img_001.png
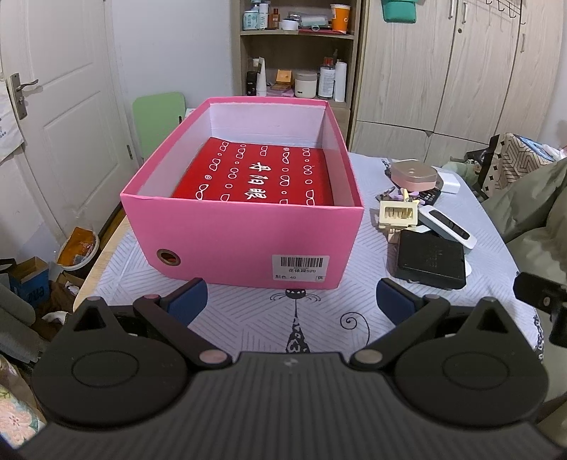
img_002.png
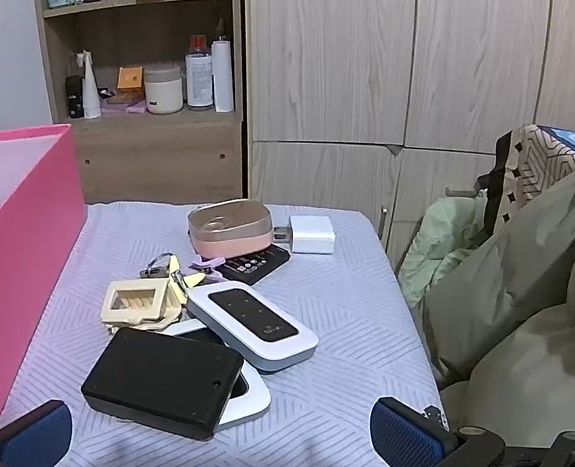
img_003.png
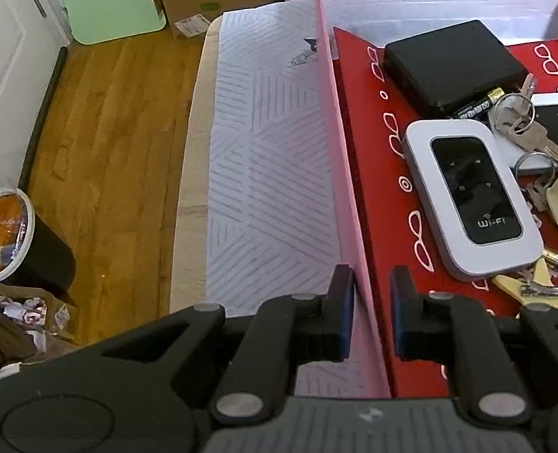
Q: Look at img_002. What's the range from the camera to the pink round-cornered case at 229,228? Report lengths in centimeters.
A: 40.3 cm from the camera.
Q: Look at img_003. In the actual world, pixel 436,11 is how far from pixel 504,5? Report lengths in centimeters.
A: I'd say 5.5 cm.
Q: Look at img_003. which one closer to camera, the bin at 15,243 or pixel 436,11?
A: Looks like pixel 436,11.
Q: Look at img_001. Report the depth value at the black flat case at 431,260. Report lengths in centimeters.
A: Approximately 26.1 cm.
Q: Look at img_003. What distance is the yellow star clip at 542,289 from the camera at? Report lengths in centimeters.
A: 19.4 cm, roughly.
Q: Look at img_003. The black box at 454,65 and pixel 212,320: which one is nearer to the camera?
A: Looks like pixel 212,320.
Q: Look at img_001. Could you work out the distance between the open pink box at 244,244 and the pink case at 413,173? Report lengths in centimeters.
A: About 31.0 cm, straight-line.
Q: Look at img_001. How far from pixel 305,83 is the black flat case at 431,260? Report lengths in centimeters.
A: Just about 101.5 cm.
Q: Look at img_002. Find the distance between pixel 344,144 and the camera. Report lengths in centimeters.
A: Roughly 115.5 cm.
